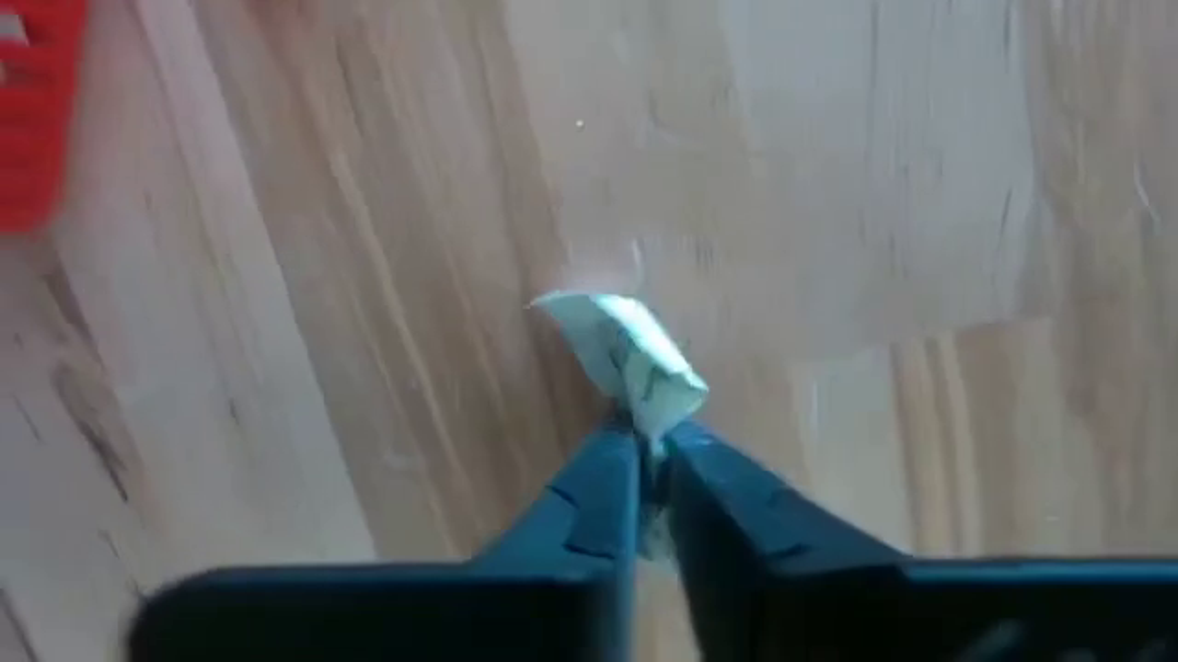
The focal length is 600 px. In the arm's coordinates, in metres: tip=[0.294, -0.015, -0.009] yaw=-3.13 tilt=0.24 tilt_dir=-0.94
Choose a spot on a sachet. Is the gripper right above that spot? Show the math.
Sachet: pixel (637, 407)
Where the gripper would land: (656, 429)
Gap right in the image ≈ -0.004 m
Gap up in the image ≈ 0.007 m
Image right, in the arm's axes = (cos(yaw), sin(yaw)) = (cos(-3.13), sin(-3.13)) = (-1.000, -0.012)
Image up, in the arm's axes = (-sin(yaw), cos(yaw)) = (0.012, -1.000)
Move = gap right × image right + gap up × image up = -0.004 × (-1.000, -0.012) + 0.007 × (0.012, -1.000) = (0.004, -0.007) m
Goal = tip + move = (0.294, -0.015) + (0.004, -0.007) = (0.298, -0.022) m
Distance to move = √(0.004² + (-0.007)²) = 0.008 m
Lined up (within 0.02 m)? 0.008 < 0.02, so yes
